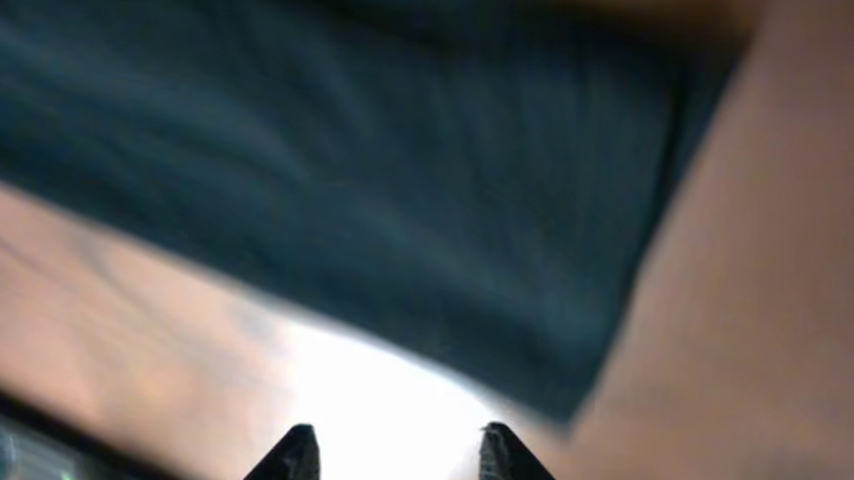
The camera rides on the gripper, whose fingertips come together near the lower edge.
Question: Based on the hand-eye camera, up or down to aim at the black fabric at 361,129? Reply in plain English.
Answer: Up from the camera's view.

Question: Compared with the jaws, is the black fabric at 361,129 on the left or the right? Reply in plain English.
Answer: Left, I think.

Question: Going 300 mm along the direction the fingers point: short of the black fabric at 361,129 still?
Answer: no

